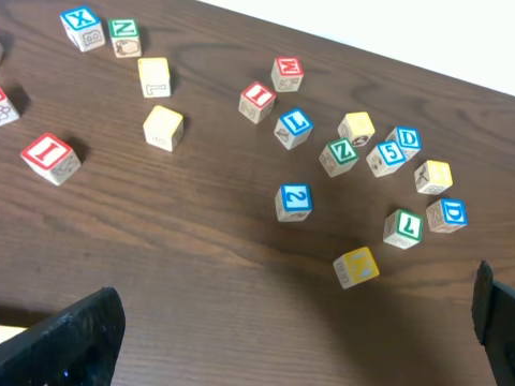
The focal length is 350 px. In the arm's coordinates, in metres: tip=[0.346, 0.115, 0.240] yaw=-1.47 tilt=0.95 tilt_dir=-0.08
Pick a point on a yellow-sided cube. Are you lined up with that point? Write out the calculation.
Yellow-sided cube: at (355, 267)
Going straight down, the gripper lands at: (228, 361)
Offset right in the image ~ 0.113 m
Offset up in the image ~ 0.083 m
Image right, in the arm's axes = (cos(yaw), sin(yaw)) = (cos(-1.47), sin(-1.47)) = (0.101, -0.995)
Image up, in the arm's axes = (-sin(yaw), cos(yaw)) = (0.995, 0.101)
Move = offset right * image right + offset up * image up = 0.113 * (0.101, -0.995) + 0.083 * (0.995, 0.101) = (0.094, -0.104) m
Target = tip + move = (0.346, 0.115) + (0.094, -0.104) = (0.440, 0.011) m
Length of the move = sqrt(0.094**2 + (-0.104)**2) = 0.140 m
Lined up (within 0.02 m)? 0.140 >= 0.02, so no
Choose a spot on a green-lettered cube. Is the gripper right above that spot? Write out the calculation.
Green-lettered cube: at (402, 228)
Going straight down, the gripper lands at: (228, 361)
Offset right in the image ~ 0.170 m
Offset up in the image ~ 0.130 m
Image right, in the arm's axes = (cos(yaw), sin(yaw)) = (cos(-1.47), sin(-1.47)) = (0.101, -0.995)
Image up, in the arm's axes = (-sin(yaw), cos(yaw)) = (0.995, 0.101)
Move = offset right * image right + offset up * image up = 0.170 * (0.101, -0.995) + 0.130 * (0.995, 0.101) = (0.147, -0.156) m
Target = tip + move = (0.346, 0.115) + (0.147, -0.156) = (0.493, -0.041) m
Length of the move = sqrt(0.147**2 + (-0.156)**2) = 0.214 m
Lined up (within 0.02 m)? 0.214 >= 0.02, so no
